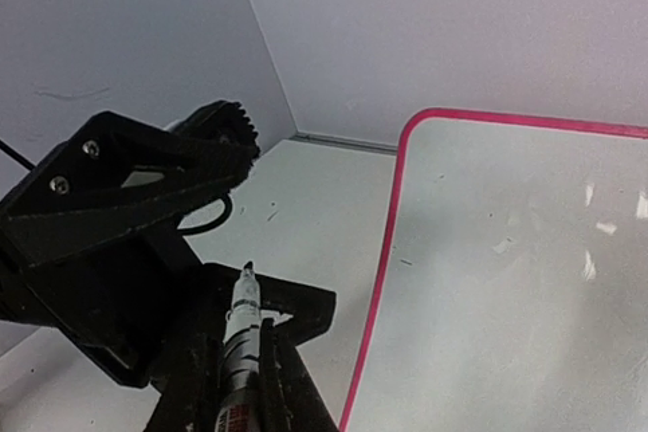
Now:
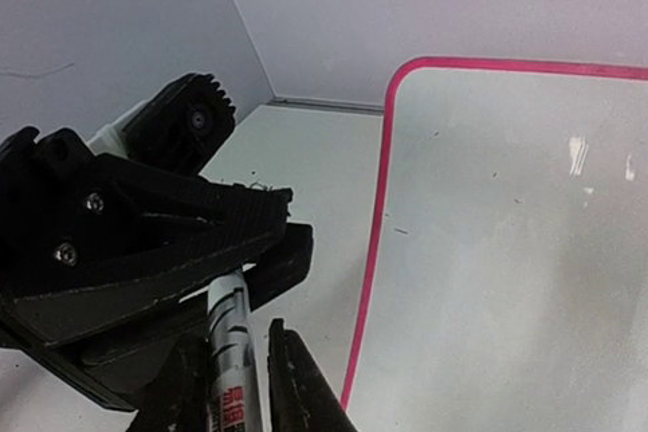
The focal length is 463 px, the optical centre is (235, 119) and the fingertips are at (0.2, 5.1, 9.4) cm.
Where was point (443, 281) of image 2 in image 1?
[442, 309]
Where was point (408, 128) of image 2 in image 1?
[418, 170]
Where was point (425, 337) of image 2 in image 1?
[425, 361]
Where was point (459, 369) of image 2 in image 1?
[459, 394]
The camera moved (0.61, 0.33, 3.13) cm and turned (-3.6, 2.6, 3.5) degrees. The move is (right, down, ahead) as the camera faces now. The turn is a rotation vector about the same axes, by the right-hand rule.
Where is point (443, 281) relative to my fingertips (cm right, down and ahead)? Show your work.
Match in image 1: (442, 309)
Lens distortion: too large to triangulate
Depth ≈ 22.7 cm
Right of the camera ≈ 11.5 cm
Down from the camera ≈ 8.9 cm
Offset = (right, down, depth) − fingertips = (11.5, 8.9, 22.7) − (0.2, 5.1, 9.4) = (11.3, 3.8, 13.3) cm
Would the fingertips close on that exact spot? no
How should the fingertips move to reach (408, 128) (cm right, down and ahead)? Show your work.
Match in image 1: (418, 170)
Lens distortion: too large to triangulate
Depth ≈ 24.7 cm
Right of the camera ≈ 9.7 cm
Down from the camera ≈ 0.5 cm
Offset = (right, down, depth) − fingertips = (9.7, 0.5, 24.7) − (0.2, 5.1, 9.4) = (9.5, -4.6, 15.3) cm
Would the fingertips close on that exact spot? no
